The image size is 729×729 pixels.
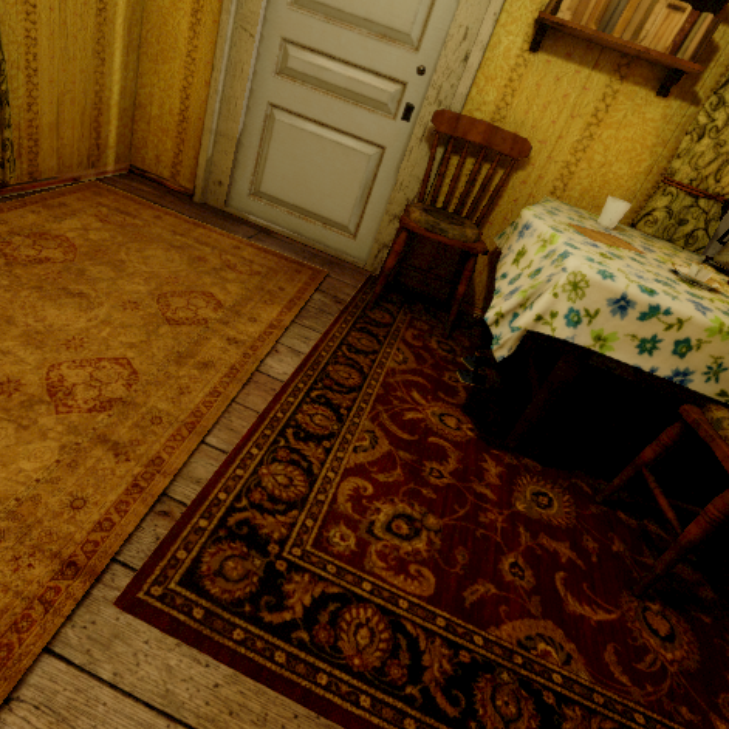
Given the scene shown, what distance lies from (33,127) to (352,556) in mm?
2767

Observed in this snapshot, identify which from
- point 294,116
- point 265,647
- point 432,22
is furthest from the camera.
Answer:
point 294,116

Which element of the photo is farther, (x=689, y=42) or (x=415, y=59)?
(x=415, y=59)

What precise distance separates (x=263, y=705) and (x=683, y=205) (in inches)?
114

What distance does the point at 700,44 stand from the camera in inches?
86.9

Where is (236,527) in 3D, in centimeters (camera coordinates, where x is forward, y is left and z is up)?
(144, 37, -46)

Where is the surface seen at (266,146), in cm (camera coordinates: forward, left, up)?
(318, 65, 145)

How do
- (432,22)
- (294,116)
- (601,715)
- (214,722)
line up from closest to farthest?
(214,722), (601,715), (432,22), (294,116)

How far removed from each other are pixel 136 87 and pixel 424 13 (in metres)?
1.93

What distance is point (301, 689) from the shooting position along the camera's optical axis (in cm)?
117

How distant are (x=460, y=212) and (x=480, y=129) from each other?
1.70ft

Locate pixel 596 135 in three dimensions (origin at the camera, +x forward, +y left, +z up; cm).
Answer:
(267, -126, 125)

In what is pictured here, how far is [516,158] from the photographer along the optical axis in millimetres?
2701

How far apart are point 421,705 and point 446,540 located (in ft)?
1.66

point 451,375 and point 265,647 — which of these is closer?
point 265,647

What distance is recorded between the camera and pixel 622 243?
2.21 meters

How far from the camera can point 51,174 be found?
2.81 m

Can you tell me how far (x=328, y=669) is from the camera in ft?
4.02

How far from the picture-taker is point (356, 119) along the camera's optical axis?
9.73ft

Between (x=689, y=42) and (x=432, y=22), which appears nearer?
(x=689, y=42)

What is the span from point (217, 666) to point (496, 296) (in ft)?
5.08

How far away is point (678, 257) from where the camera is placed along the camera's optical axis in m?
2.38

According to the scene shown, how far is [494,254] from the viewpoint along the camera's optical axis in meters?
3.11
